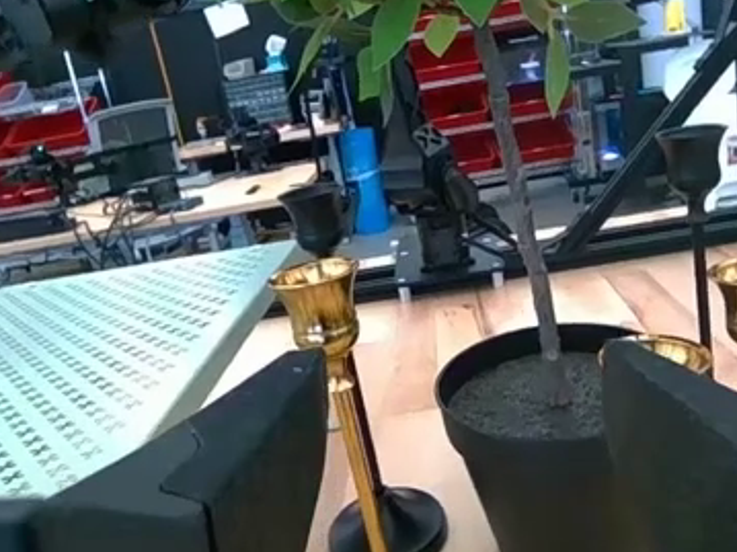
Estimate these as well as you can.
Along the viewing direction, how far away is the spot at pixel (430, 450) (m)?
The spot at pixel (430, 450) sits about 0.461 metres away.

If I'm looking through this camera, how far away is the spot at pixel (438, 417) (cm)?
Estimated at 50.1 centimetres.

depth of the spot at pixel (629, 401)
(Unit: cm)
Looks like 9.1 centimetres.

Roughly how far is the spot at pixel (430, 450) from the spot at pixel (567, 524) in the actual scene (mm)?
Roughly 175 millimetres.

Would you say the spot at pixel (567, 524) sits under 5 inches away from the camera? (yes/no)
No

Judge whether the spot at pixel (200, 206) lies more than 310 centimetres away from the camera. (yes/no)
No

